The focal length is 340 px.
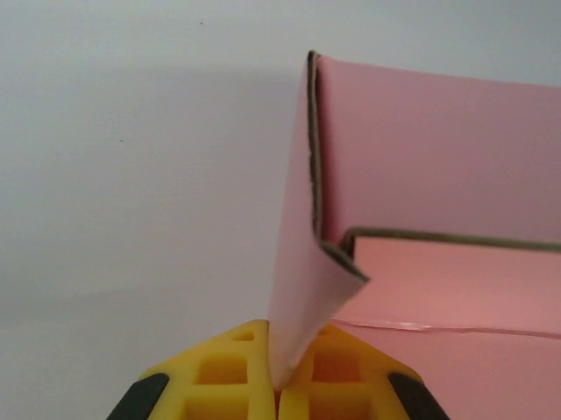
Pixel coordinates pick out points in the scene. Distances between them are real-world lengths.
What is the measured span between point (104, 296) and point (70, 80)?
0.476 ft

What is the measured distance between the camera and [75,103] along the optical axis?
22.4cm

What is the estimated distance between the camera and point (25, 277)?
7.33 inches

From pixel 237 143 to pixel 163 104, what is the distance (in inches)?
2.34

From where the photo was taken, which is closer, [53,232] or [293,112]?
[53,232]

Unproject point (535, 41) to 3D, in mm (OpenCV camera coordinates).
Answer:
(327, -214, 432)

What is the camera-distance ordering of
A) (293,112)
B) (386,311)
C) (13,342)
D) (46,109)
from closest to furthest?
(386,311), (13,342), (46,109), (293,112)

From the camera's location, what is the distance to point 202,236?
8.82 inches

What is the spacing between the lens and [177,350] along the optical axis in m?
0.20

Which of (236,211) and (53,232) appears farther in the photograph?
(236,211)

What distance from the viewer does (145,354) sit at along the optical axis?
193 millimetres

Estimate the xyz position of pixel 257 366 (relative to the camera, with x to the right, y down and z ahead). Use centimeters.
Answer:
(-0.4, 3.1, 6.8)

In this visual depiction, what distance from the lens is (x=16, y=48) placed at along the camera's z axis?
0.22 meters

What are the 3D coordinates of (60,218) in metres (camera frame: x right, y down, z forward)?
(-0.128, 0.005, 0.201)

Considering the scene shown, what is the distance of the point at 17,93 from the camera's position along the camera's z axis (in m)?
0.21

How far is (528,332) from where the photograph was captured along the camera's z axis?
0.415 feet

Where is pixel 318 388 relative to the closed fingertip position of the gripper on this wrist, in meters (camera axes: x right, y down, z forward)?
(0.005, -0.003, -0.034)

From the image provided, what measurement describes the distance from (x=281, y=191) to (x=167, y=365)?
193mm

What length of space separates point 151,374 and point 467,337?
0.368 ft

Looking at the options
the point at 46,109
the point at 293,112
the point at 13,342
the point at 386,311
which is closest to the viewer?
the point at 386,311

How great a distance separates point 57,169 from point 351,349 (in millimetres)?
210

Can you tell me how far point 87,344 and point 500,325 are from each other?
0.648 feet

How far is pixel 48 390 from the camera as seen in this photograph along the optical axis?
17.4cm

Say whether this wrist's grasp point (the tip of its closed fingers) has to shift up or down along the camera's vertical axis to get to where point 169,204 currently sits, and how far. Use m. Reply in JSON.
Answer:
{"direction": "up", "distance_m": 0.038}

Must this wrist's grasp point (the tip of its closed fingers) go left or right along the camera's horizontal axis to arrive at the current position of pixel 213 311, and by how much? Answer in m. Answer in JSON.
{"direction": "left", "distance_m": 0.041}

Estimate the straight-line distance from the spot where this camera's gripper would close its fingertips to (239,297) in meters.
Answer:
0.13

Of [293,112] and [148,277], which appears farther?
[293,112]
